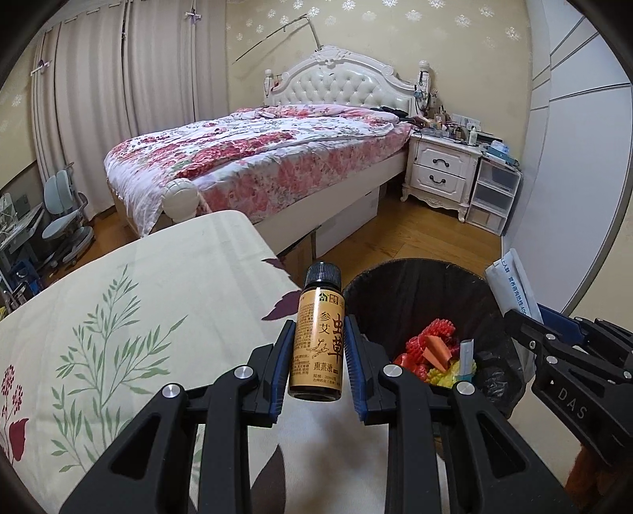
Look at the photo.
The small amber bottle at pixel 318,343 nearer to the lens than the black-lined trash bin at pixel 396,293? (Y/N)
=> Y
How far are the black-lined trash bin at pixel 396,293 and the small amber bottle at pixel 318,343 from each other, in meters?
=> 0.28 m
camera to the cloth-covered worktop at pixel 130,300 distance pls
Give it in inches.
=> 8 in
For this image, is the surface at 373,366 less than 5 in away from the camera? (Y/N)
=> Y
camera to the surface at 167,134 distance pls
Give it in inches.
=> 60 in
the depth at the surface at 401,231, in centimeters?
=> 147 cm
